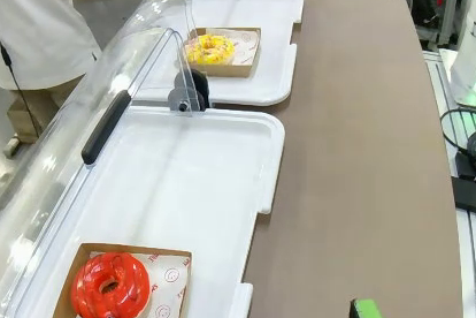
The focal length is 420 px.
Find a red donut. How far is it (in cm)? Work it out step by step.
Location: (112, 284)
Opposite edges: (71, 288), (150, 288)
Size in pixels = 150 - 71 = 79 px
Real size: about 9.0 cm
Distance = focal length * real size / size in pixels = 420 * 9.0 / 79 = 47.8 cm
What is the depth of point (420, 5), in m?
2.170
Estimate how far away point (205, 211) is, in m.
0.536
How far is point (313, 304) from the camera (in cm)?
44.1
